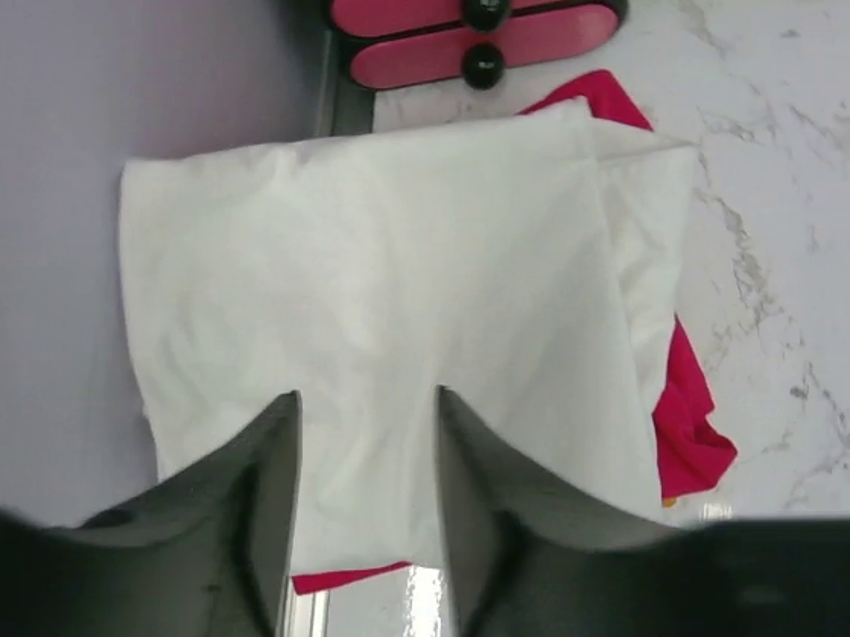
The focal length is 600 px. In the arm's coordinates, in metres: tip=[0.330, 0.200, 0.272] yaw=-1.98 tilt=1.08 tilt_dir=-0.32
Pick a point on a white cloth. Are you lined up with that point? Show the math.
White cloth: at (493, 262)
Spot straight below the gripper: (416, 423)
Error right in the image ~ 0.038 m
Error up in the image ~ 0.072 m
Image right, in the arm's axes = (cos(yaw), sin(yaw)) = (cos(-1.98), sin(-1.98)) = (-0.398, -0.917)
Image up, in the arm's axes = (-sin(yaw), cos(yaw)) = (0.917, -0.398)
Move = error right * image right + error up * image up = 0.038 * (-0.398, -0.917) + 0.072 * (0.917, -0.398) = (0.051, -0.064) m
Goal = tip + move = (0.330, 0.200) + (0.051, -0.064) = (0.381, 0.136) m
Length of the move = sqrt(0.051**2 + (-0.064)**2) = 0.082 m
Lined up (within 0.02 m)? 0.082 >= 0.02, so no
